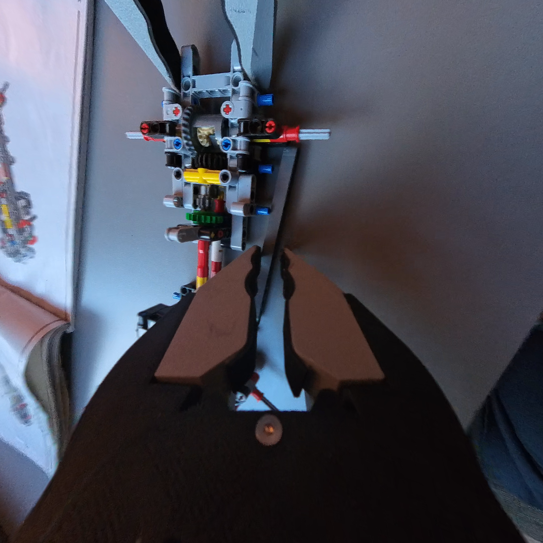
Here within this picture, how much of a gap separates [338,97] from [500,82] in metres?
0.07

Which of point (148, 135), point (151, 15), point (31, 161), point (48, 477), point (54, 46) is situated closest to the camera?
point (151, 15)

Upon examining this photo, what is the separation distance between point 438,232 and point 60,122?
273mm

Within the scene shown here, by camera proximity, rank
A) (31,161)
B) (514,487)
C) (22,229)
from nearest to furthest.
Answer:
(31,161) → (22,229) → (514,487)

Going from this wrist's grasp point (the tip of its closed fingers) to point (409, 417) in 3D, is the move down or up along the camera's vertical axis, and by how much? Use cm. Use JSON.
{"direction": "down", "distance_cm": 5.1}

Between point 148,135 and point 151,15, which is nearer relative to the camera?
point 151,15

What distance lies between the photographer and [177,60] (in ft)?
0.41

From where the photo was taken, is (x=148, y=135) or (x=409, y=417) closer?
(x=409, y=417)

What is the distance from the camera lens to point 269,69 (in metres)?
0.12

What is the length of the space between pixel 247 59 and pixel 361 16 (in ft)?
0.21

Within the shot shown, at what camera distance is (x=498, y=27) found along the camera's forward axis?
10.4 cm

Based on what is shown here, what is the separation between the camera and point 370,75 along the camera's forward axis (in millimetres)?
120

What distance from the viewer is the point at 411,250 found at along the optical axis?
13.4cm

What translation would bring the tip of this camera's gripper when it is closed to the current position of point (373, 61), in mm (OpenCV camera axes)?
(54, -94, -34)

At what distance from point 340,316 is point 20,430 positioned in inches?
17.82

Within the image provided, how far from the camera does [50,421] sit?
24.5 centimetres

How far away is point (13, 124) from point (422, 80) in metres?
0.30

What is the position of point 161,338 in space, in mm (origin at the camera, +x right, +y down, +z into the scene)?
(-37, 22, 75)

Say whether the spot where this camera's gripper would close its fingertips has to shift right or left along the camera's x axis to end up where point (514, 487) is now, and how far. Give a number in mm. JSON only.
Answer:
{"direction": "right", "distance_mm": 254}

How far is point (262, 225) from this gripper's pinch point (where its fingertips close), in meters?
0.02

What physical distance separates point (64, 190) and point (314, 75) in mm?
208

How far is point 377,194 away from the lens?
132mm

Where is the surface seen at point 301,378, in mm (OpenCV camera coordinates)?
(9, 34, 72)

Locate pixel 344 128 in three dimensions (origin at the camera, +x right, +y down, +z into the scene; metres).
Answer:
(0.041, -0.081, 0.129)

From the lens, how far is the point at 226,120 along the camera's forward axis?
0.402 feet

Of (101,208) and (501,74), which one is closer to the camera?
(501,74)

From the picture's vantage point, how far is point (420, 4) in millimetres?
109
